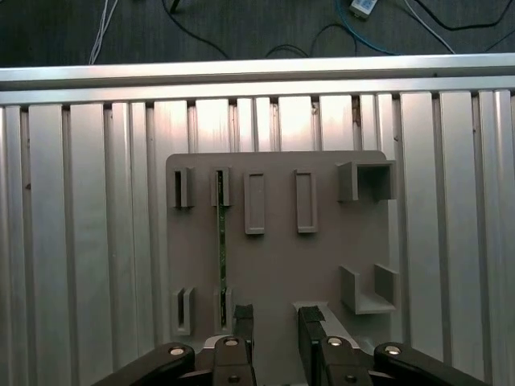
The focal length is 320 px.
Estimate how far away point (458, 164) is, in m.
0.310
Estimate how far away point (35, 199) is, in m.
0.299
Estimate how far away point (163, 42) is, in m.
1.127
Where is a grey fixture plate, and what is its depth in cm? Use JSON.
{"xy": [306, 232], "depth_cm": 29.7}
